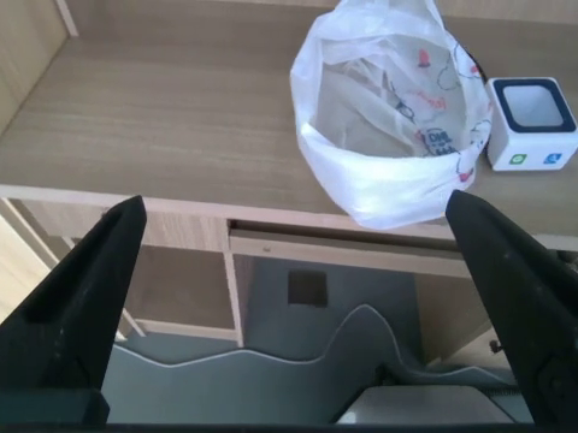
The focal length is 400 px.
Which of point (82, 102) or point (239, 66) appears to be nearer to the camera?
point (82, 102)

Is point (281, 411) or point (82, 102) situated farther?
point (281, 411)

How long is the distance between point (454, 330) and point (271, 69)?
0.71 metres

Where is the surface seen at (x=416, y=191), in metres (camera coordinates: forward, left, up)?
(0.424, -0.130, 0.024)

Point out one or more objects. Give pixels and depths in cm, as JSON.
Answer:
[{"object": "white barcode scanner", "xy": [531, 120], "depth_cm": 52.1}, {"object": "white plastic shopping bag", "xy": [389, 108], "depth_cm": 58.2}]

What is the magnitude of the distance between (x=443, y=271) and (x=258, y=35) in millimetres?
490

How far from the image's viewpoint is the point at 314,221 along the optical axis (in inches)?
19.48

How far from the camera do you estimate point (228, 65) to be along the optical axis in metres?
0.64

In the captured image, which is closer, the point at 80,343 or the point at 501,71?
the point at 80,343

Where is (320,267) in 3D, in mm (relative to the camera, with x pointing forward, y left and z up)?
(1232, -95, -159)

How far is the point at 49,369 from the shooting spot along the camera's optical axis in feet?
0.23

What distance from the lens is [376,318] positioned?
1.15 metres

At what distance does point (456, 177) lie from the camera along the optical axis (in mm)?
447

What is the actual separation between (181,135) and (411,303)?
2.924 feet

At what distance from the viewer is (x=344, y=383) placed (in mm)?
1046

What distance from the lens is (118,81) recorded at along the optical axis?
59.8 centimetres

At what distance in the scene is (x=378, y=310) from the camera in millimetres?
1164

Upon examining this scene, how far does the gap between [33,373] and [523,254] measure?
112 millimetres
